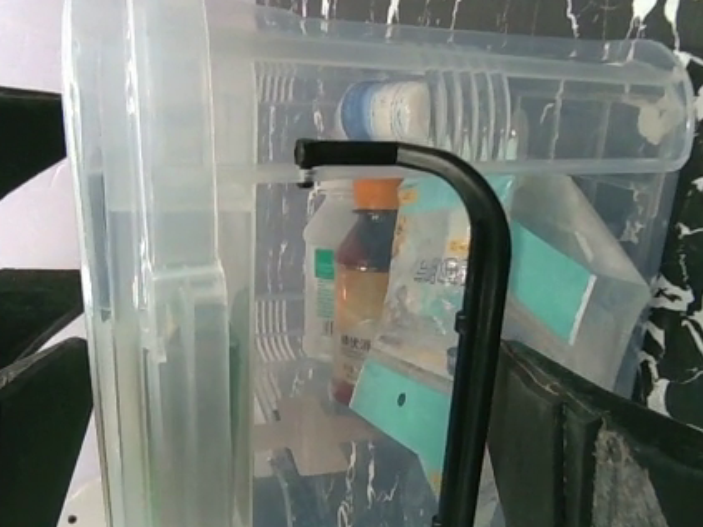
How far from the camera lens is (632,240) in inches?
6.59

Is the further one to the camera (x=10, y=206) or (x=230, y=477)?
(x=10, y=206)

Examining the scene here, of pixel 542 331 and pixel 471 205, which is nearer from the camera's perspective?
pixel 471 205

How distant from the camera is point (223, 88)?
0.111m

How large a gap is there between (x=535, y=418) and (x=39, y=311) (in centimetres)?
15.9

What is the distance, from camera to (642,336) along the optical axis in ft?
0.564

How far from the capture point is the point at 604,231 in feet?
0.541

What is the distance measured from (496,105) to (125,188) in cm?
7.7

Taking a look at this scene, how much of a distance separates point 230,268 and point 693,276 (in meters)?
0.111

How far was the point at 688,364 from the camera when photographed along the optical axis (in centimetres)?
15.9

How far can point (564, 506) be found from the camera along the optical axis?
0.335 ft

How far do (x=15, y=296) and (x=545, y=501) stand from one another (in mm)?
164

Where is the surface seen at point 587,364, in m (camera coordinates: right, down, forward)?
(0.060, 0.026, 0.169)

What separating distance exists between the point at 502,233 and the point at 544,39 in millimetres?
57

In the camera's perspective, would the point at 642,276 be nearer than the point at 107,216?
No

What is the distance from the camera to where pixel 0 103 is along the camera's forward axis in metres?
0.250

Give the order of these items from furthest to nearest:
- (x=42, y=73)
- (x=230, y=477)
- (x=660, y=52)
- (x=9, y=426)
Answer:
(x=42, y=73) > (x=660, y=52) > (x=230, y=477) > (x=9, y=426)

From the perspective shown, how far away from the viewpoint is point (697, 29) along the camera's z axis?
0.154 m

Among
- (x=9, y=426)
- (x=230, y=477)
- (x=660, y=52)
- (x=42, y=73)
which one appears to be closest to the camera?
(x=9, y=426)

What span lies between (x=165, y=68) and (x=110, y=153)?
1.7cm

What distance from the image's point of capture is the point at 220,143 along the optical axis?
0.111 metres

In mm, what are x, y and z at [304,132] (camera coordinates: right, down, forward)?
(-9, -24, 122)

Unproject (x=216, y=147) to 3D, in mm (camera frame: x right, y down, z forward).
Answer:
(-23, -20, 111)
